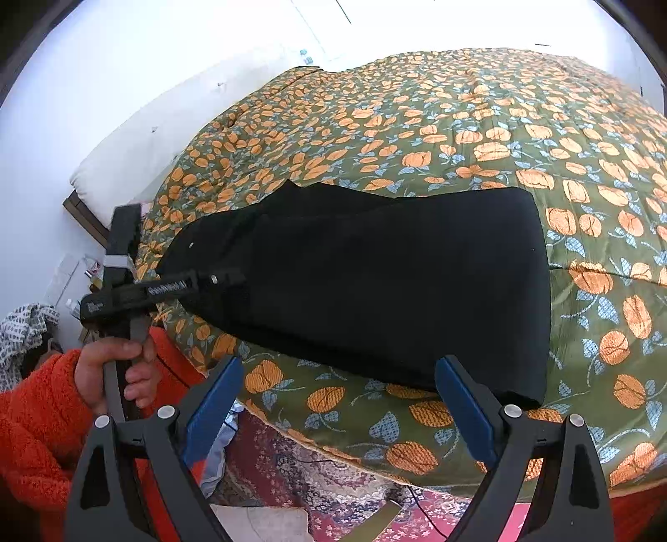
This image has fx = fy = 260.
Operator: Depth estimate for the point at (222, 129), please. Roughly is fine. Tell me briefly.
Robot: In camera coordinates, the point at (222, 129) has a depth of 82 centimeters.
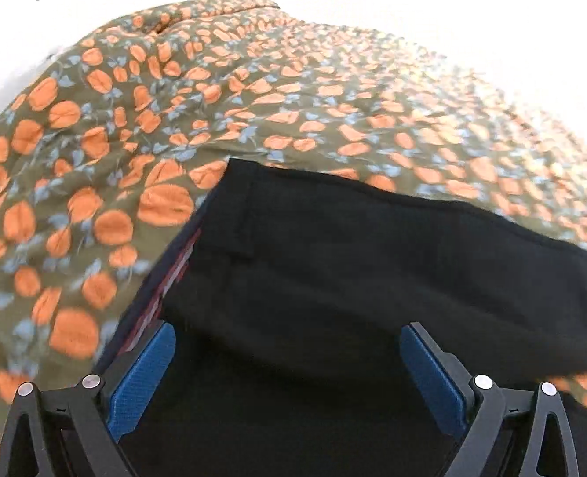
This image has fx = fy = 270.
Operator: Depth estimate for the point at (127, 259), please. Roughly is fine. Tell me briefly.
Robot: In camera coordinates, the point at (127, 259) has a depth of 20 centimeters.
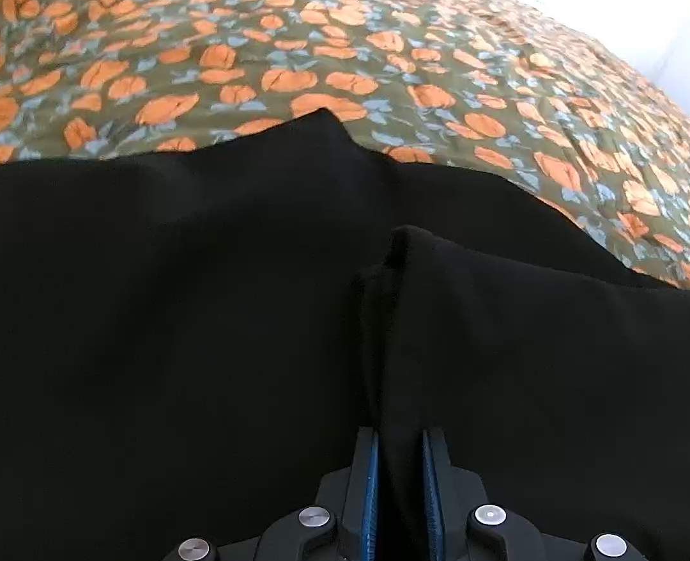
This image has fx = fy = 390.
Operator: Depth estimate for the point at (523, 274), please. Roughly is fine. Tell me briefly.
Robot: In camera coordinates, the point at (523, 274) has a depth of 16 centimeters.
